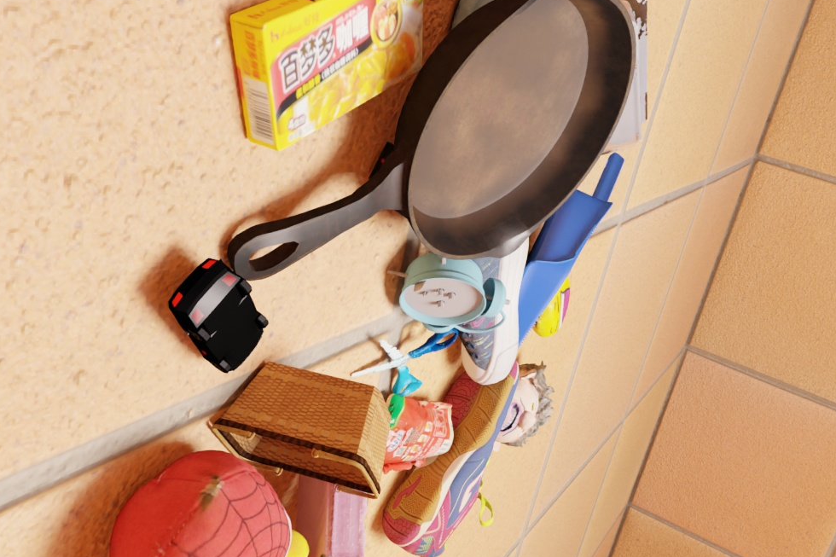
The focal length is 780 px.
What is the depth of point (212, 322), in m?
0.45
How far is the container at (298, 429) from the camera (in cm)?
54.7
